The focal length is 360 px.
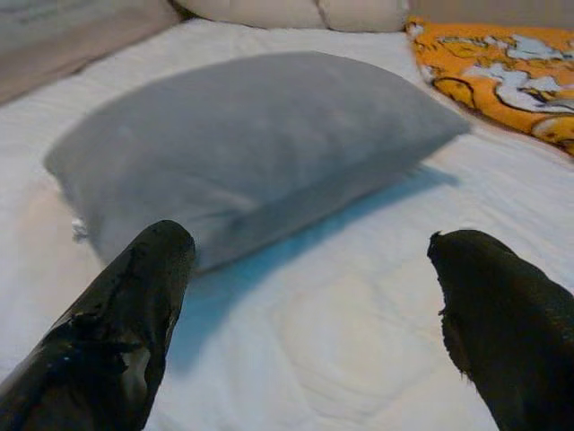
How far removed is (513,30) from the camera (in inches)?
40.99

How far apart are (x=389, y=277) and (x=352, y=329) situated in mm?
70

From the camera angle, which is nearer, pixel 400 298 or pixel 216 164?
pixel 216 164

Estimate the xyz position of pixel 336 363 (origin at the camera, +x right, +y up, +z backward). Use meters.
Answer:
(0.040, -0.117, -0.289)

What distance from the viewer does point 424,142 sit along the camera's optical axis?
0.389m

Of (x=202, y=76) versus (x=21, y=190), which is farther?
(x=21, y=190)

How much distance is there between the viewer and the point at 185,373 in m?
0.285

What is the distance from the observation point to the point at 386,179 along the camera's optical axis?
1.320 ft

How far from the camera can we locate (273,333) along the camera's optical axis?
1.007ft

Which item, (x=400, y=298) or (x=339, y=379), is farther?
(x=400, y=298)

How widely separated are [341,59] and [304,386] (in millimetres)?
340

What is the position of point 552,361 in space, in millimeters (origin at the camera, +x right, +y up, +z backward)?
(44, -24, -61)

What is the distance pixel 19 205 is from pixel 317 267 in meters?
0.341

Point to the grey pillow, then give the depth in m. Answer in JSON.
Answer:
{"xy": [259, 135], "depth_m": 0.282}

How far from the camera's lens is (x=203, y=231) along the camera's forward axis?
24.4cm

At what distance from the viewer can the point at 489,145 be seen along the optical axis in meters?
0.559

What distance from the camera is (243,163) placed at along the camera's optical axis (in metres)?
0.269

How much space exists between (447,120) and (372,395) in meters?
0.296
